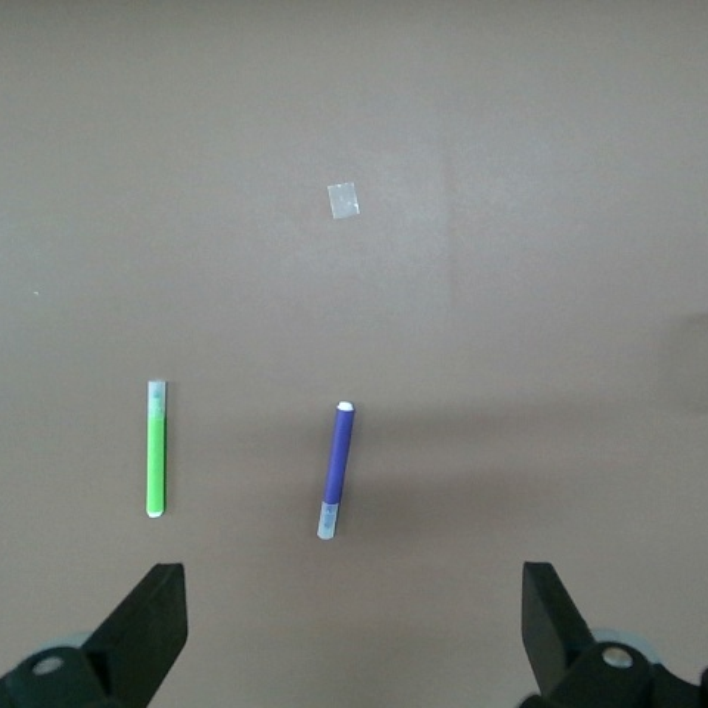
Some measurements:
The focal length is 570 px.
Does the left half of the photo contain more or less of the green pen @ x=155, y=387 than the right half?
=> More
What sign is the green pen @ x=155, y=387's horizontal offset from centre if rightward counts as positive, positive or negative?
=> Negative
